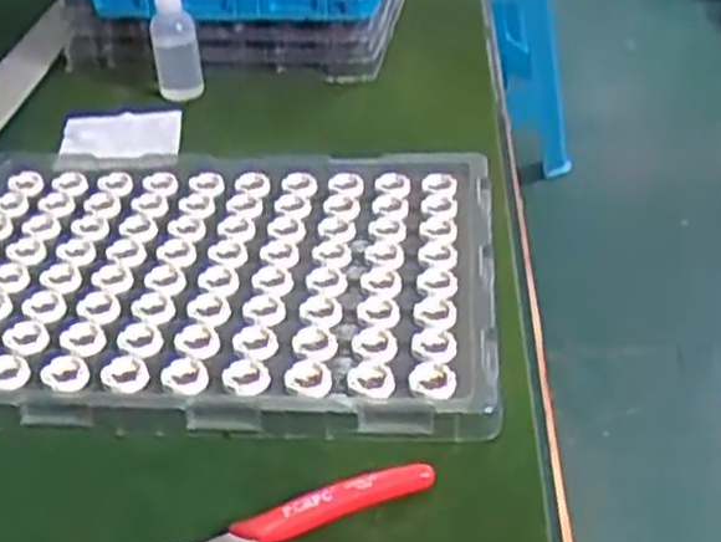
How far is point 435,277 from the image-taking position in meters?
0.546

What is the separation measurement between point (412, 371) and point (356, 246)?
12.0 centimetres

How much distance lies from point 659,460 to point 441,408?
1055 mm

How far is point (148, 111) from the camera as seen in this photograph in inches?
30.13

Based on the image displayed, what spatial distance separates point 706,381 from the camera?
141.7cm

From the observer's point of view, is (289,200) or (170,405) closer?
(170,405)

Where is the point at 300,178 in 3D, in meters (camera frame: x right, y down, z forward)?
(-0.041, -0.062, 0.649)

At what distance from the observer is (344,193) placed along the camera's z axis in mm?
626

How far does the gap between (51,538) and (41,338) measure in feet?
0.438

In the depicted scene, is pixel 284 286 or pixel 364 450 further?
pixel 284 286

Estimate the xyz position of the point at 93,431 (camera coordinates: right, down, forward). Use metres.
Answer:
(-0.130, 0.079, 0.467)

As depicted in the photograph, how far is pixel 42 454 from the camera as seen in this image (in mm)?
462

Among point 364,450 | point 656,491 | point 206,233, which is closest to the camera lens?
point 364,450

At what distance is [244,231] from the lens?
0.599m

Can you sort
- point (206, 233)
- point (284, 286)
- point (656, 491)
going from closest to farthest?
1. point (284, 286)
2. point (206, 233)
3. point (656, 491)

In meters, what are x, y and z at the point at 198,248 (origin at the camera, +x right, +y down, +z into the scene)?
(-0.099, -0.014, 0.588)

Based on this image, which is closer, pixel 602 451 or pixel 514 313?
pixel 514 313

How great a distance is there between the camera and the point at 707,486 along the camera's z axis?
1391mm

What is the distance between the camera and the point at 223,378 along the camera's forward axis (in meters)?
0.485

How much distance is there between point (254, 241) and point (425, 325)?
0.136m

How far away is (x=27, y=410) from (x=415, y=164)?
301 millimetres

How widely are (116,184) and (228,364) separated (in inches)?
8.44

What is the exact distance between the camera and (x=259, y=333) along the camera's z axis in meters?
0.512
